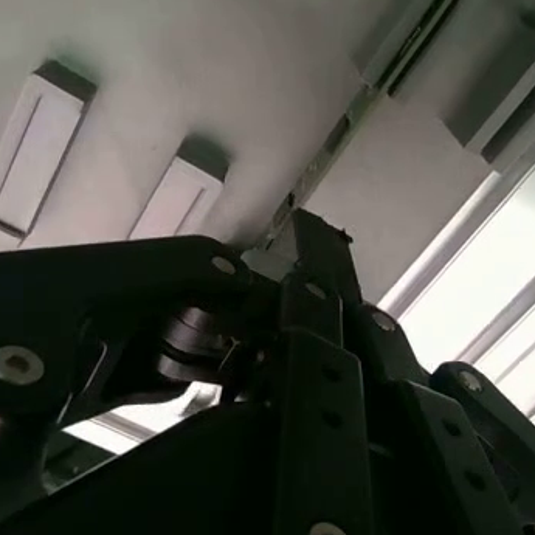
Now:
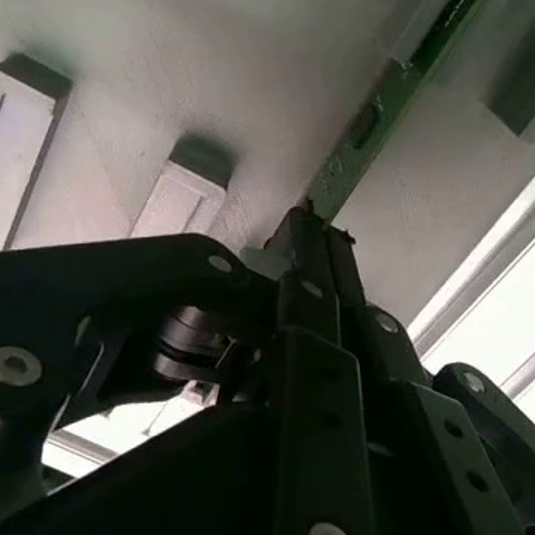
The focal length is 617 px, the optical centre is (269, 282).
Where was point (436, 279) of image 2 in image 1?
[400, 264]
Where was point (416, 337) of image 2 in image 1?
[383, 314]
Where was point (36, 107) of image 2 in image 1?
[67, 107]
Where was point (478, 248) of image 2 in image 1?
[437, 238]
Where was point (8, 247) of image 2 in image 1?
[33, 226]
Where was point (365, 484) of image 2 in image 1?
on the gripper
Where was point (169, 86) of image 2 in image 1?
[179, 92]
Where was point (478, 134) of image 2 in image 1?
[436, 141]
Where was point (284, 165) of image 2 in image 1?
[273, 162]
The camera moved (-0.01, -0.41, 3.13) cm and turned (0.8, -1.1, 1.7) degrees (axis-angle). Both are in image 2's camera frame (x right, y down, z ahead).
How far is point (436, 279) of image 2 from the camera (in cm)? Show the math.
Same point in image 1: (400, 264)
Lens distortion: small
With the camera's turn undone = (400, 264) rotated by (-0.8, 1.1, -1.7) degrees = (412, 268)
Shift in x = 412 − 436 = -24 px
Pixels from centre = 412 − 269 = 143 px
Depth = (focal length × move right − pixels from centre × move ahead) / shift = (617 × (-0.01) − 143 × 3.13) / (-24) = (-6.17 − 447.59) / (-24) = -453.76 / (-24) = 18.9 cm
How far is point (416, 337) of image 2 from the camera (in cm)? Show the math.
Same point in image 1: (383, 314)
Lens distortion: small
With the camera's turn undone = (383, 314) rotated by (-0.8, 1.1, -1.7) degrees = (396, 319)
Shift in x = 396 − 416 = -20 px
Pixels from centre = 396 − 269 = 127 px
Depth = (focal length × move right − pixels from centre × move ahead) / shift = (617 × (-0.01) − 127 × 3.13) / (-20) = (-6.17 − 397.51) / (-20) = -403.68 / (-20) = 20.2 cm
